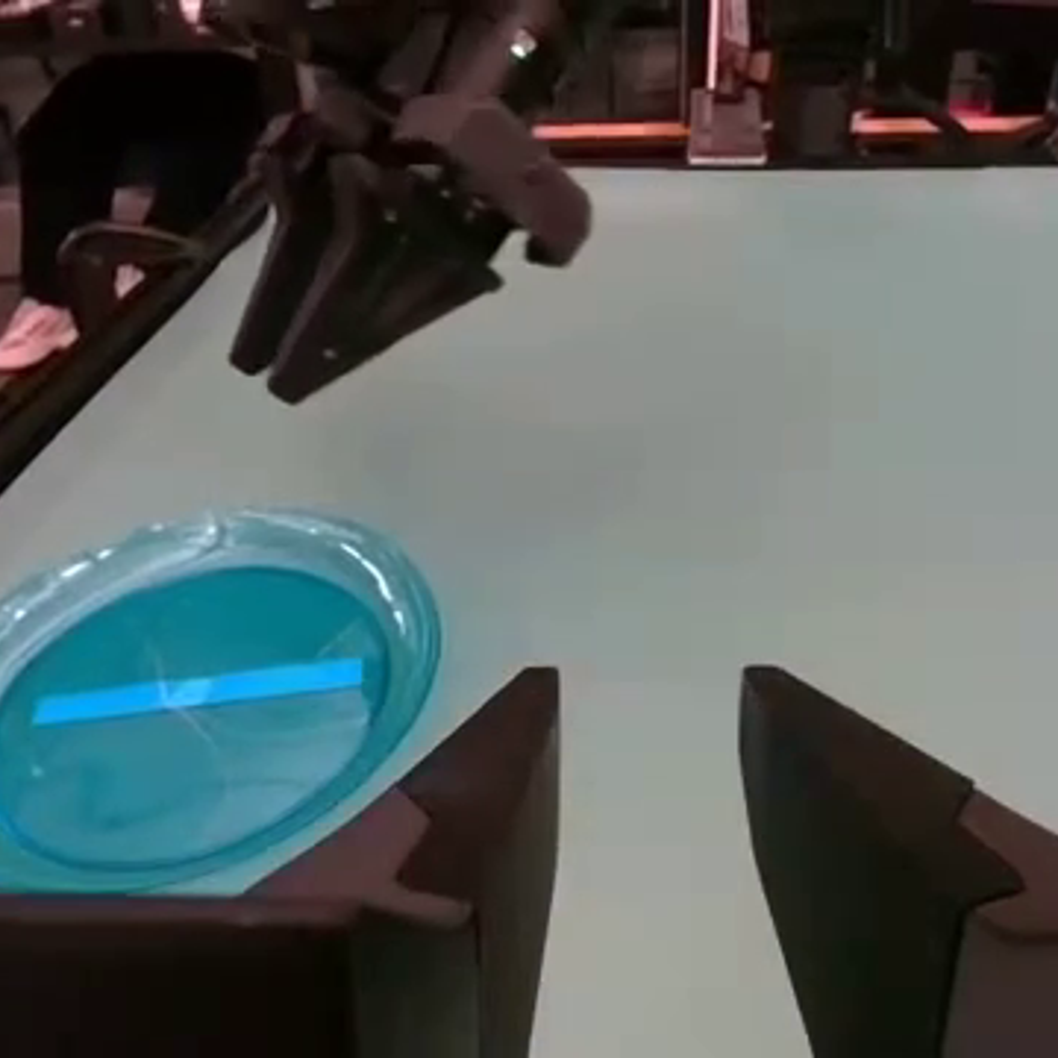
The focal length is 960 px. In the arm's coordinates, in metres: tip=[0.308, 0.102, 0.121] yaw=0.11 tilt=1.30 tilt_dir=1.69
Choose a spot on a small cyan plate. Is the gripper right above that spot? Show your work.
Small cyan plate: pixel (174, 695)
Where the gripper would land: below the image
Error right in the image ~ -0.137 m
Error up in the image ~ 0.135 m
Image right, in the arm's axes = (cos(yaw), sin(yaw)) = (cos(0.11), sin(0.11)) = (0.994, 0.110)
Image up, in the arm's axes = (-sin(yaw), cos(yaw)) = (-0.110, 0.994)
Move = error right * image right + error up * image up = -0.137 * (0.994, 0.110) + 0.135 * (-0.110, 0.994) = (-0.151, 0.119) m
Goal = tip + move = (0.308, 0.102) + (-0.151, 0.119) = (0.157, 0.221) m
Distance to move = sqrt((-0.151)**2 + 0.119**2) = 0.192 m
Lined up (within 0.02 m)? 0.192 >= 0.02, so no
